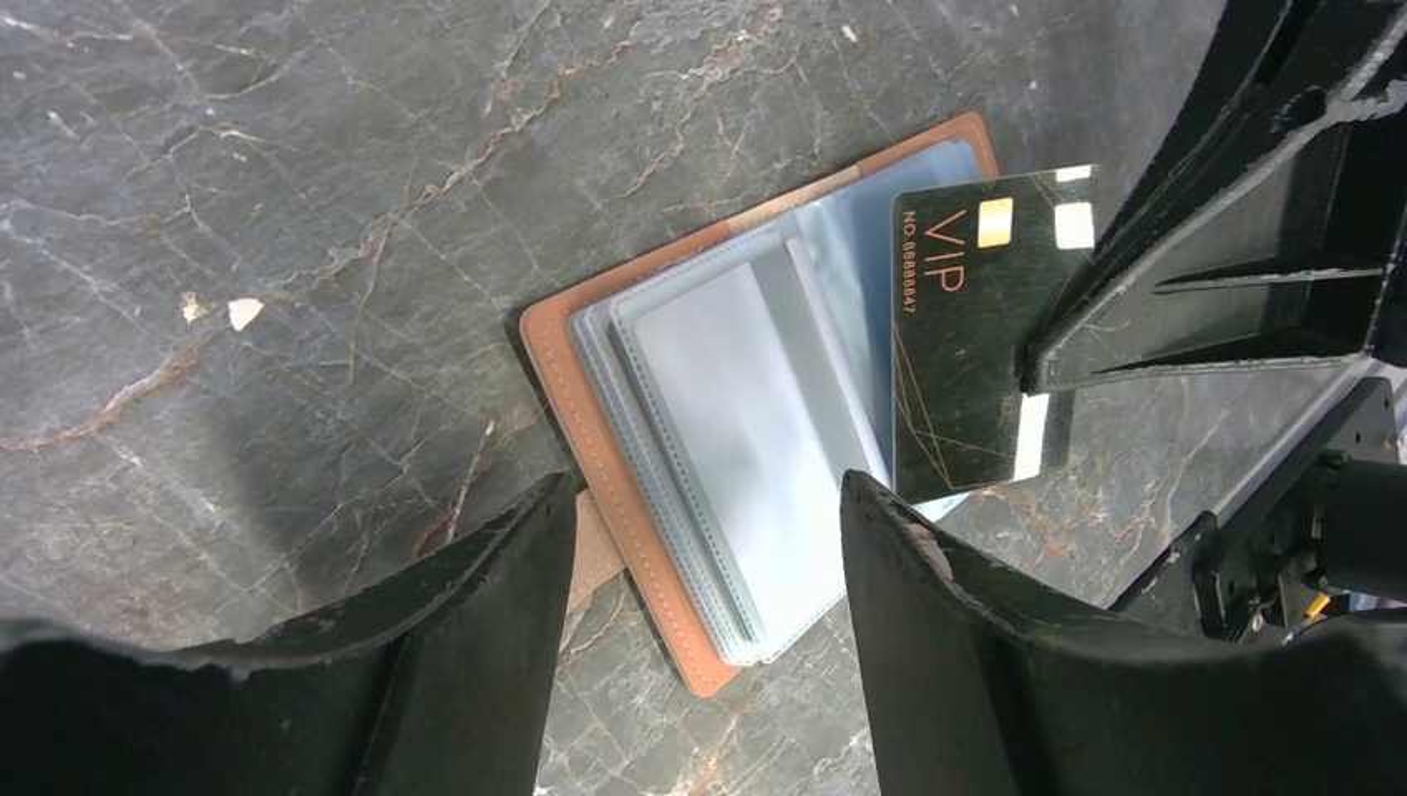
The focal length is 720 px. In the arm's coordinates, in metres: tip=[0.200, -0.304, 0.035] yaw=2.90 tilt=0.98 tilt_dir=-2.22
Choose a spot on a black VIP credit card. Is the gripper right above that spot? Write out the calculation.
Black VIP credit card: at (994, 239)
Spot straight below the gripper: (675, 482)
Error right in the picture ≈ 0.072 m
Error up in the picture ≈ 0.056 m
Picture right, in the arm's axes = (cos(yaw), sin(yaw)) = (cos(2.90), sin(2.90)) = (-0.971, 0.239)
Picture up, in the arm's axes = (-sin(yaw), cos(yaw)) = (-0.239, -0.971)
Move = error right × picture right + error up × picture up = 0.072 × (-0.971, 0.239) + 0.056 × (-0.239, -0.971) = (-0.083, -0.037) m
Target = tip + move = (0.200, -0.304) + (-0.083, -0.037) = (0.117, -0.341) m
Distance to move = √((-0.083)² + (-0.037)²) = 0.091 m
Lined up (within 0.02 m)? 0.091 ≥ 0.02, so no
